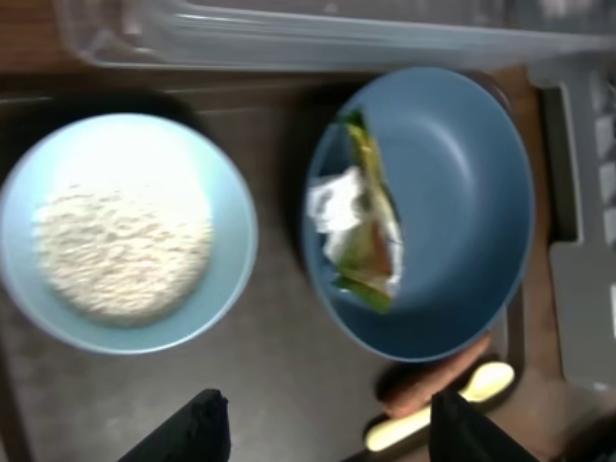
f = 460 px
[request] How far away along the pointing direction is the dark blue plate at [457, 170] from the gripper fingertips?
[reply] 29.2 centimeters
[request] How far does the black tray at [79, 400] sit to either side of the jaws?
[reply] left: 14.3 centimeters
[request] How far ahead of the fingertips is the black tray at [79, 400], measured along the gripper's pointing direction?
[reply] 12.8 centimeters
[request] Tell me which way, left or right, the TCP should go for the dark blue plate at [457, 170].
[reply] right
